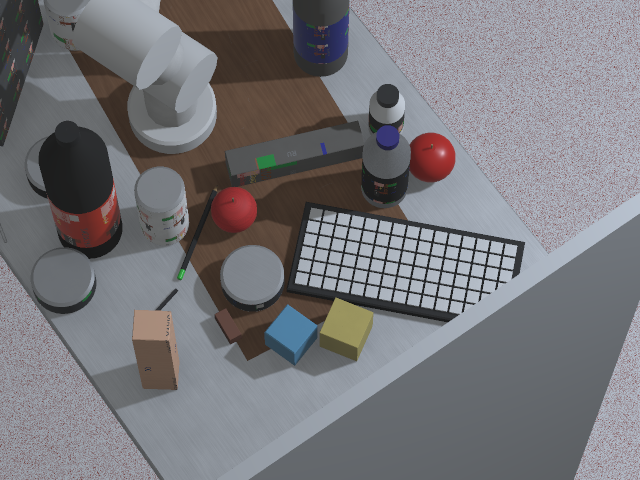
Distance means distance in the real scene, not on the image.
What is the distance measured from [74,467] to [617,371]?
0.953m

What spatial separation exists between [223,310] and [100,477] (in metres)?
0.966

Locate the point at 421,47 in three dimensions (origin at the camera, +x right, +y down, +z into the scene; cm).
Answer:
(18.7, -35.4, 424.4)

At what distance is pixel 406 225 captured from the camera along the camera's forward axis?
3.103 metres

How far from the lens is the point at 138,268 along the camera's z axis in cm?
309.4

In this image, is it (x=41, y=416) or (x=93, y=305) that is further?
(x=41, y=416)

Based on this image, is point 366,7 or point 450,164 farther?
point 366,7

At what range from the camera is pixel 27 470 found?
393.7cm

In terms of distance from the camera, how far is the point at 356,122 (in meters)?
3.130

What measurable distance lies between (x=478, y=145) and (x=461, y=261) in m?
1.108

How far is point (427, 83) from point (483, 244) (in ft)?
3.819

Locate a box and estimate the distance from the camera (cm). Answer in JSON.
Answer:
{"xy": [156, 349], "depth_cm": 288.3}

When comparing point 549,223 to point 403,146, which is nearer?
point 403,146

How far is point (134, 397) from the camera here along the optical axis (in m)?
3.026

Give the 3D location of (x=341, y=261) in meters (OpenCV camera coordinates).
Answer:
(0.029, 0.029, 3.083)

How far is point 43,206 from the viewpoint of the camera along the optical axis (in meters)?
3.128

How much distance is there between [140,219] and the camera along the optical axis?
306.0cm

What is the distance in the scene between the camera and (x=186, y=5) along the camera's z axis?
324.5 centimetres
